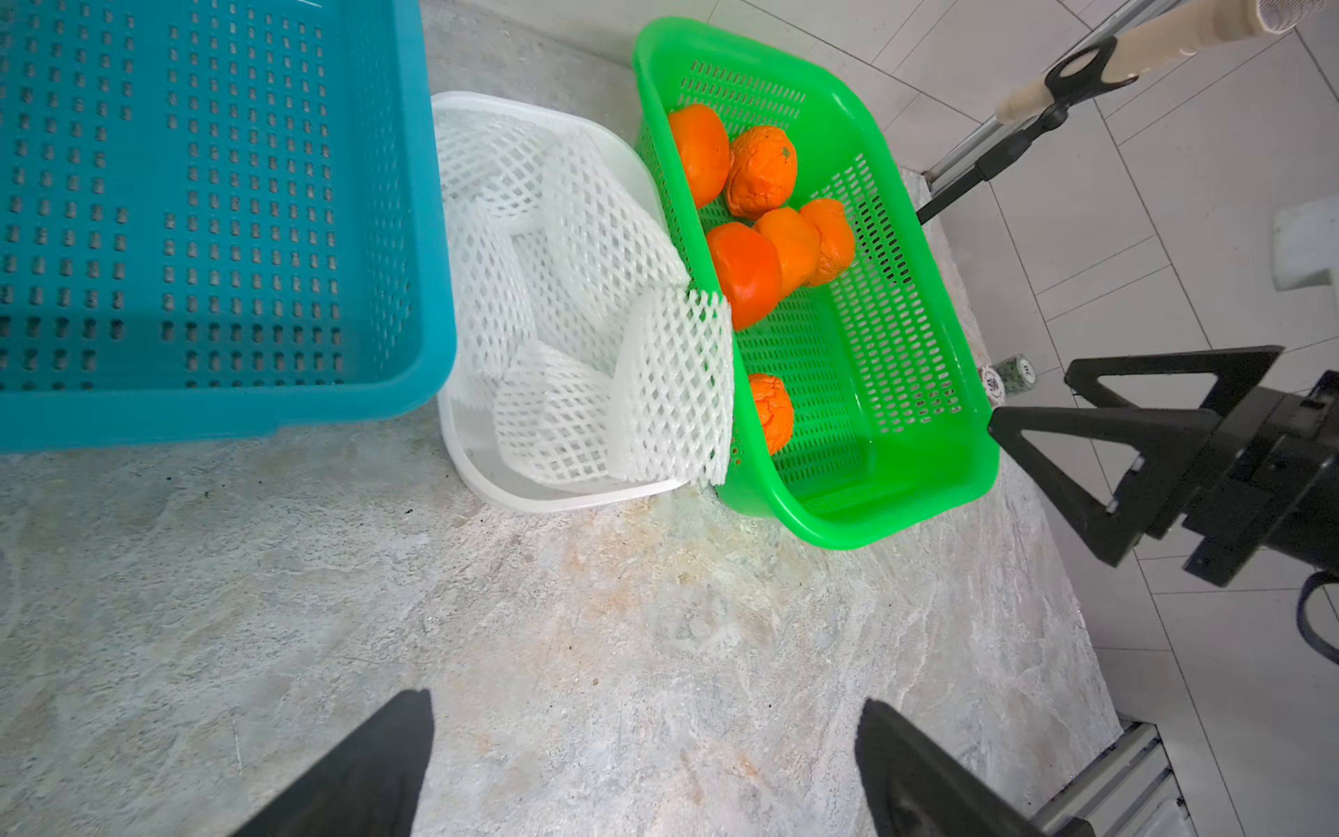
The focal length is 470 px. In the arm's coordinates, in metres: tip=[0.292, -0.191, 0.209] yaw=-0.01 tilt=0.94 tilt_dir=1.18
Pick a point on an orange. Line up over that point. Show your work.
Orange: at (694, 123)
Where the gripper would land: (489, 661)
Gap right in the picture ≈ 0.097 m
Gap up in the picture ≈ 0.359 m
Picture right, in the arm's axes = (cos(yaw), sin(yaw)) = (cos(-0.01), sin(-0.01)) = (1.000, -0.010)
Picture up, in the arm's axes = (-sin(yaw), cos(yaw)) = (0.010, 1.000)
Move = gap right * picture right + gap up * picture up = 0.097 * (1.000, -0.010) + 0.359 * (0.010, 1.000) = (0.101, 0.358) m
Target = tip + move = (0.292, -0.191) + (0.101, 0.358) = (0.393, 0.167) m
Length of the move = sqrt(0.101^2 + 0.358^2) = 0.372 m
Lined up before moving (within 0.02 m)? 0.372 >= 0.02, so no
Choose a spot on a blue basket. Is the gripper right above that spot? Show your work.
Blue basket: at (225, 283)
Where the gripper would land: (489, 661)
Gap right in the picture ≈ -0.158 m
Gap up in the picture ≈ 0.176 m
Picture right, in the arm's axes = (cos(yaw), sin(yaw)) = (cos(-0.01), sin(-0.01)) = (1.000, -0.010)
Picture up, in the arm's axes = (-sin(yaw), cos(yaw)) = (0.010, 1.000)
Move = gap right * picture right + gap up * picture up = -0.158 * (1.000, -0.010) + 0.176 * (0.010, 1.000) = (-0.156, 0.178) m
Target = tip + move = (0.292, -0.191) + (-0.156, 0.178) = (0.136, -0.013) m
Length of the move = sqrt((-0.156)^2 + 0.178^2) = 0.237 m
Lined up (within 0.02 m)? 0.237 >= 0.02, so no
